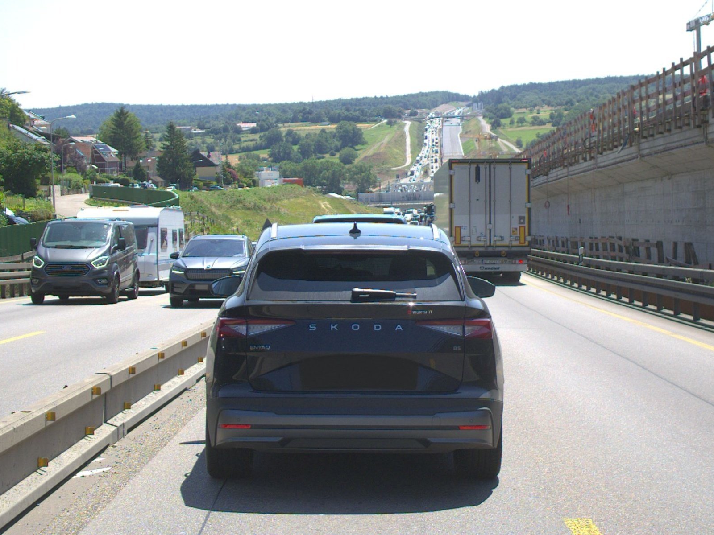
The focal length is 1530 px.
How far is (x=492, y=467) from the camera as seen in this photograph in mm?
8844

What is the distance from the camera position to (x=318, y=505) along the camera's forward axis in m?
8.71

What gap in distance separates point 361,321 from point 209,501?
56.0 inches

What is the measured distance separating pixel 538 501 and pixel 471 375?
3.13 ft

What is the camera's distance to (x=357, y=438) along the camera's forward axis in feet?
27.4

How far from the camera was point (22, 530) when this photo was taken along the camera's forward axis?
7939 mm

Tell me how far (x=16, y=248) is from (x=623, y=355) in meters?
30.4

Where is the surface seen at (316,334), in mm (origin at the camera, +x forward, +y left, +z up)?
(8466, 224, -370)

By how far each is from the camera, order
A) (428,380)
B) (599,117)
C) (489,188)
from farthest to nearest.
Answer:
1. (599,117)
2. (489,188)
3. (428,380)

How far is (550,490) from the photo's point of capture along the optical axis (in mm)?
9253

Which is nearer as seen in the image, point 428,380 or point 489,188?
point 428,380

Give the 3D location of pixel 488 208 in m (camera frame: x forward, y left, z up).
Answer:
(47.88, -4.13, 1.85)

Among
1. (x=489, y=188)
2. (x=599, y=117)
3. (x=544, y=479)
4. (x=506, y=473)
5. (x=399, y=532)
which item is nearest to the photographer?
(x=399, y=532)

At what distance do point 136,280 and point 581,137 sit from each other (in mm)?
34361

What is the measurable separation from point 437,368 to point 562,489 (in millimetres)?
1460

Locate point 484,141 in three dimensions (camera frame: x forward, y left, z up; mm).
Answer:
(47783, -3989, 3935)

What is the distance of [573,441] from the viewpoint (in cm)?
1145

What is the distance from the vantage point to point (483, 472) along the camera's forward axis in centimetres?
894

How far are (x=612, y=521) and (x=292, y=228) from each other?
3.00 meters

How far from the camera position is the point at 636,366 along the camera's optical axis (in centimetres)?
1770

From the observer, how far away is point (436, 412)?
842 cm

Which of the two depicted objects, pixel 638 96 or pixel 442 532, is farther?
pixel 638 96

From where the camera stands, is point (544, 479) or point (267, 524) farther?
point (544, 479)
